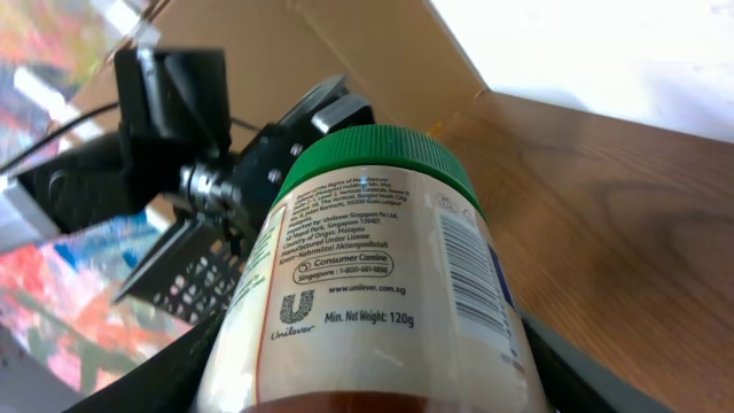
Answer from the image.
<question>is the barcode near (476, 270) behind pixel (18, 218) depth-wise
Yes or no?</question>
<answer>no</answer>
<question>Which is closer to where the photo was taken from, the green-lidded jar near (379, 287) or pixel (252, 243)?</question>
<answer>Looks like the green-lidded jar near (379, 287).</answer>
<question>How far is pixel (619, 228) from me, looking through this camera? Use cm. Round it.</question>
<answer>That's 37 cm.</answer>
